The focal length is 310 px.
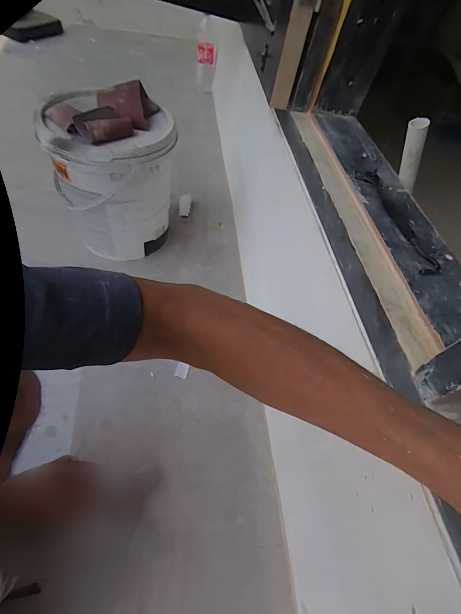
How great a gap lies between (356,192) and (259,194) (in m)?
1.469

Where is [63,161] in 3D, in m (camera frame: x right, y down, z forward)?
(-0.345, -0.301, 0.650)

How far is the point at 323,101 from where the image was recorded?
59.3cm

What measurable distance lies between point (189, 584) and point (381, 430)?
57.3 cm

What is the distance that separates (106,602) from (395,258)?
2.281 ft

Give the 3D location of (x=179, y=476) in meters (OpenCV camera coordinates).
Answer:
(-0.103, 0.340, 0.632)

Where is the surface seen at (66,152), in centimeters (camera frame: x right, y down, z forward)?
(-32.6, -30.8, 62.6)

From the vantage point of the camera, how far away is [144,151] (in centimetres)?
65.9

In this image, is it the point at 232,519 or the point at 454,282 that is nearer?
the point at 454,282

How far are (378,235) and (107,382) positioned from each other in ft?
1.981

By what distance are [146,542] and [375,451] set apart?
560mm

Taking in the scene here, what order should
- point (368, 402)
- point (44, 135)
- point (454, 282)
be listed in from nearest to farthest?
point (368, 402) < point (454, 282) < point (44, 135)

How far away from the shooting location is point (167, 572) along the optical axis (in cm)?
55.8

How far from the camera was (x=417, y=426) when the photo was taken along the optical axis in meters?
0.192

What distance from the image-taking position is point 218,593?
549 millimetres

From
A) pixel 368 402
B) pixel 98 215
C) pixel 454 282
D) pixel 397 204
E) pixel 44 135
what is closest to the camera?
pixel 368 402

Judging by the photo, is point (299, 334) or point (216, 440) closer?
point (299, 334)

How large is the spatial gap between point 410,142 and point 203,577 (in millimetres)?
791

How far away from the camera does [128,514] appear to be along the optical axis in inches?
23.25

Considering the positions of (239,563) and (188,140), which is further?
(188,140)

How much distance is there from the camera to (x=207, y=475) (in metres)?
0.636

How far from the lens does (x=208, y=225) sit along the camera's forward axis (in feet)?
3.483

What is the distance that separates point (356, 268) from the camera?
1.307ft
